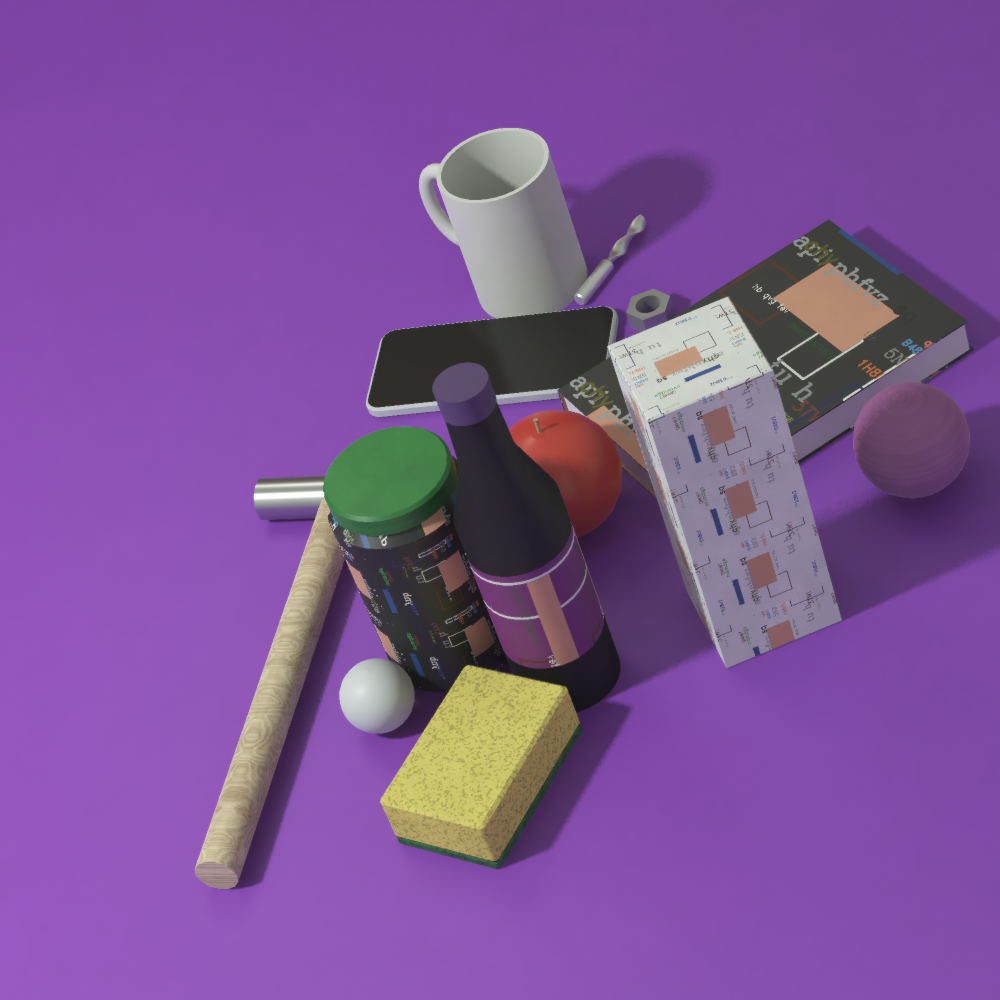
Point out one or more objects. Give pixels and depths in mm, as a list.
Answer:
- sponge [482,766]: 1596 mm
- nut [651,305]: 1881 mm

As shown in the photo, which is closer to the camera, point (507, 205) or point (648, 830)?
point (648, 830)

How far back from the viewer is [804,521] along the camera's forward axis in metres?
1.596

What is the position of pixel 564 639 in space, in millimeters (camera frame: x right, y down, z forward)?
(35, 77, 1618)

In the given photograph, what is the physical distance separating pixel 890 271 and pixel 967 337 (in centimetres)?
6.5

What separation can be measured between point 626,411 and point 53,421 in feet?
1.367

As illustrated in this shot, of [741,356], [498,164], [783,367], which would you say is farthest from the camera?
[498,164]

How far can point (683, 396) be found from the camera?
1525 millimetres

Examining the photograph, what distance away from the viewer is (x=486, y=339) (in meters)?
1.896

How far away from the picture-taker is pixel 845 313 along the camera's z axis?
1.798 m

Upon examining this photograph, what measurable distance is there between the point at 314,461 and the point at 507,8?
47.0 centimetres

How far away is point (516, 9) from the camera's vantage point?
2.168 m

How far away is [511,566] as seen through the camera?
1.576 m

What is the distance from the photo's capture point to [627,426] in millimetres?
1778

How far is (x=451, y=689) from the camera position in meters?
1.643

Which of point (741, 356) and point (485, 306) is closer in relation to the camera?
point (741, 356)

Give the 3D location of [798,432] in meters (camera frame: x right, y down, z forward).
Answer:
(0.176, -0.040, 1.739)

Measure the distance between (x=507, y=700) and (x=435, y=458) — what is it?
139 millimetres
